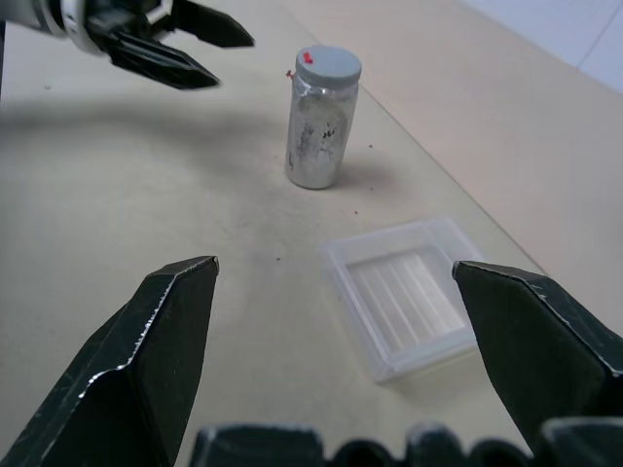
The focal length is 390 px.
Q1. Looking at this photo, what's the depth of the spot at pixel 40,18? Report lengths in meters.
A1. 0.289 m

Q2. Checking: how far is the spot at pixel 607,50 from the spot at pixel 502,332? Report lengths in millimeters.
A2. 671 mm

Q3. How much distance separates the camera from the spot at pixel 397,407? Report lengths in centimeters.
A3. 22.5 cm

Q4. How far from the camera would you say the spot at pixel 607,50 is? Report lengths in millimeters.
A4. 547 mm

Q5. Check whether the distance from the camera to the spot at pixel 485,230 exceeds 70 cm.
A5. no

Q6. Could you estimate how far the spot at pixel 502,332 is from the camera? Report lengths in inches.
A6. 3.2 in

